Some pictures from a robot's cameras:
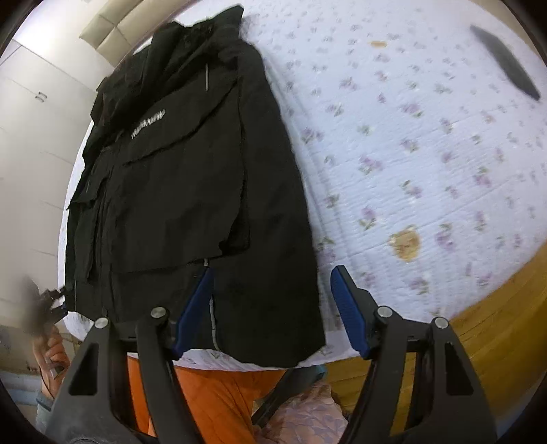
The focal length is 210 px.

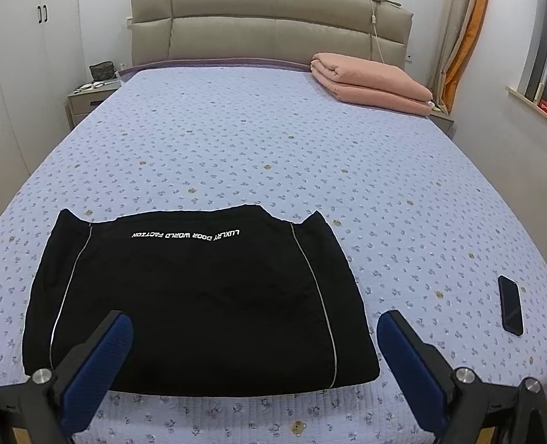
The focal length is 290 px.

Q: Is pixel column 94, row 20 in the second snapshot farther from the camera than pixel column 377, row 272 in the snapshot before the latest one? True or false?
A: True
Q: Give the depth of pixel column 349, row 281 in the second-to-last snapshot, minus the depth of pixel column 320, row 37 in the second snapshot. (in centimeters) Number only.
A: -149.5
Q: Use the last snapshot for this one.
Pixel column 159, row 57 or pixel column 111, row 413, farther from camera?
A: pixel column 159, row 57
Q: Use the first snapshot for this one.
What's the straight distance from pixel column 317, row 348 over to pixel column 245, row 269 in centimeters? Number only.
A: 7.7
